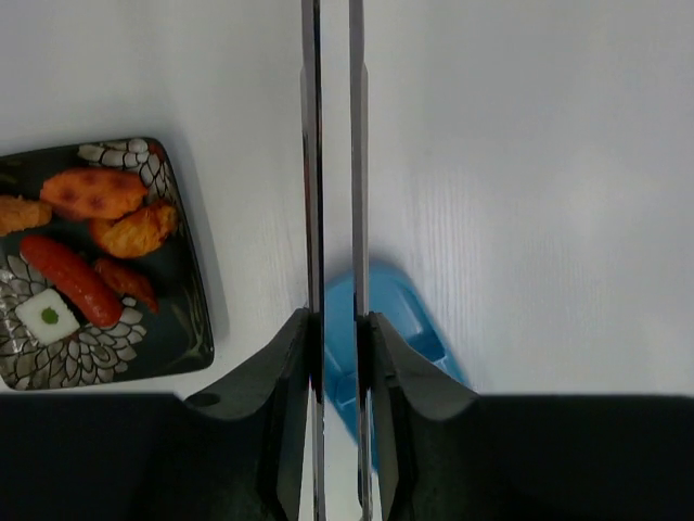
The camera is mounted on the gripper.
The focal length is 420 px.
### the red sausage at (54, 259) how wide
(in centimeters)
2.8 cm

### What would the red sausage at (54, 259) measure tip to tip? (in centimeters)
9.3 cm

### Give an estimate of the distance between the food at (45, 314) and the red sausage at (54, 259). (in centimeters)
4.8 cm

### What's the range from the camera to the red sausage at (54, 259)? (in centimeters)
32.6 cm

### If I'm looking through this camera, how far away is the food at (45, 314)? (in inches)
13.3 in

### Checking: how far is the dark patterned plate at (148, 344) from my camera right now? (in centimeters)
36.1 cm

